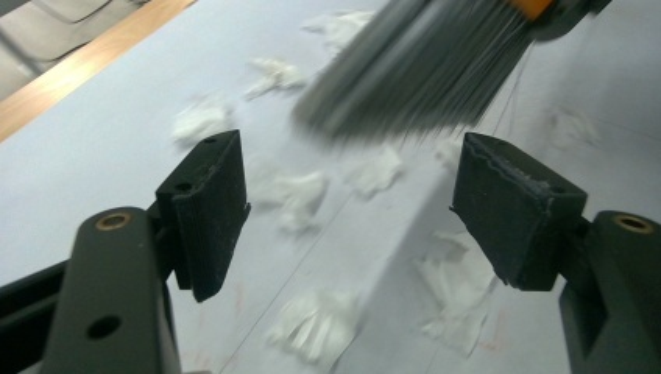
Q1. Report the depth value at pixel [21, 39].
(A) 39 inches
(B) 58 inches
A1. (B) 58 inches

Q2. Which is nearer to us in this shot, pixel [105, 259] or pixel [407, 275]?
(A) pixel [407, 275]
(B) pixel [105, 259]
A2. (B) pixel [105, 259]

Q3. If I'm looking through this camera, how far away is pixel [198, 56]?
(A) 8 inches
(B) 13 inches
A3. (B) 13 inches

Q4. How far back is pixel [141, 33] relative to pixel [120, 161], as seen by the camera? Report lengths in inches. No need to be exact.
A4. 5 inches

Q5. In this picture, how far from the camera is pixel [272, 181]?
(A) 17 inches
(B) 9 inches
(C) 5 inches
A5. (B) 9 inches

